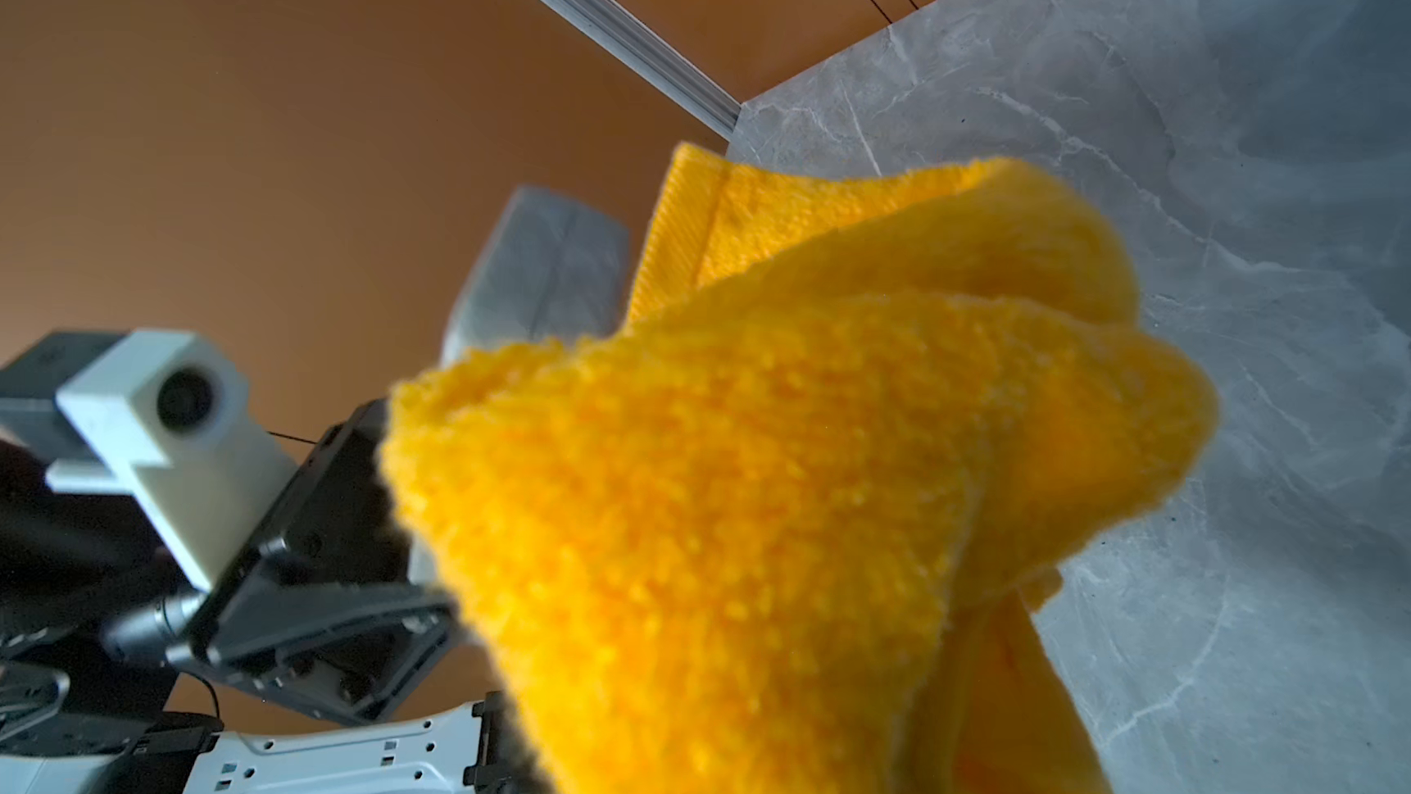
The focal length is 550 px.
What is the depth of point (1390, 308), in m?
0.243
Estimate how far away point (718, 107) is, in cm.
87.7
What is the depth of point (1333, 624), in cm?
22.7
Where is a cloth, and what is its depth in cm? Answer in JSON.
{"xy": [750, 512], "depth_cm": 5.0}
